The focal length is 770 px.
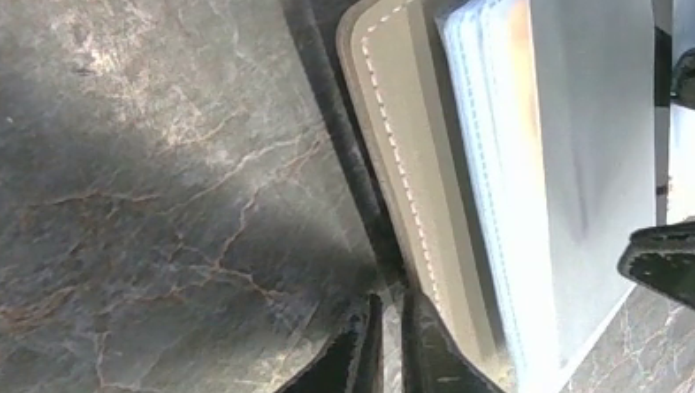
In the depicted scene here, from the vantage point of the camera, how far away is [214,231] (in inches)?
4.94

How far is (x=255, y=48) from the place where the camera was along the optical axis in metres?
0.119

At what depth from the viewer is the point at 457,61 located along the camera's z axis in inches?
4.80

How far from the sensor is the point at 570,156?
15.0cm

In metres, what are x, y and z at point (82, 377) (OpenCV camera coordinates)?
(-0.041, 0.028, 0.121)

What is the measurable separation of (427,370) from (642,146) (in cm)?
9.6

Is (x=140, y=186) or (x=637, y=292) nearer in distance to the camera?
(x=140, y=186)

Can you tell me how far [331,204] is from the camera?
138mm

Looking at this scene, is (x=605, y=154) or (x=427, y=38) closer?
(x=427, y=38)

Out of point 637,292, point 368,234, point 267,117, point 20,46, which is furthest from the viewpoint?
point 637,292

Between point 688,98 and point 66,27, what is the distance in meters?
0.138

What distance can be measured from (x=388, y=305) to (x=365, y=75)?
0.052 m

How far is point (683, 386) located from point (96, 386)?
0.206 metres

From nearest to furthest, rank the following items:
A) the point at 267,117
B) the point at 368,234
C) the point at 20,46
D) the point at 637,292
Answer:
the point at 20,46 < the point at 267,117 < the point at 368,234 < the point at 637,292

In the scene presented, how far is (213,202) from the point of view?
12.3cm

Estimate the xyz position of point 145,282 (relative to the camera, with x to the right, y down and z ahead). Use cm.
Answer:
(-3.1, 1.3, 12.2)

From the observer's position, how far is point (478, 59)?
0.123 m

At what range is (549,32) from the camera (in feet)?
0.444

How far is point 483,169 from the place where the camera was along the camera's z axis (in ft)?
0.429

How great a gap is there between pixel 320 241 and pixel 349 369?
1.60 inches

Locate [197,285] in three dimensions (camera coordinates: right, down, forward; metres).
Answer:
(-0.024, 0.015, 0.127)

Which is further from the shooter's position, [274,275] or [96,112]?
[274,275]

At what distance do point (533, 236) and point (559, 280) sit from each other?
18mm
